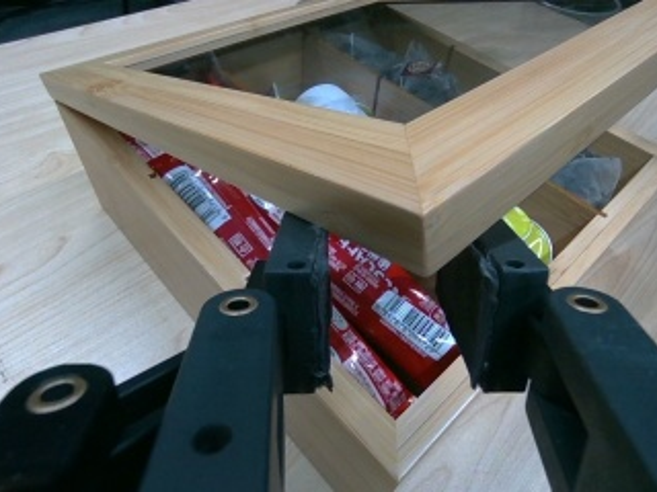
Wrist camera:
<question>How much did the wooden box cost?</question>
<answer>I can't tell the wooden box's price from a photo.</answer>
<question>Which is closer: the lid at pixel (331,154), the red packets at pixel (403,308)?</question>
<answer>lid</answer>
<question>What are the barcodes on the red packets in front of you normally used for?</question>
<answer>They are normally scanned to identify a product, such as at a shop checkout.</answer>
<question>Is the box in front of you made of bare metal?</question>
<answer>No, it's wooden.</answer>
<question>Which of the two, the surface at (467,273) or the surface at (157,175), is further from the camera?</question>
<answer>surface at (157,175)</answer>
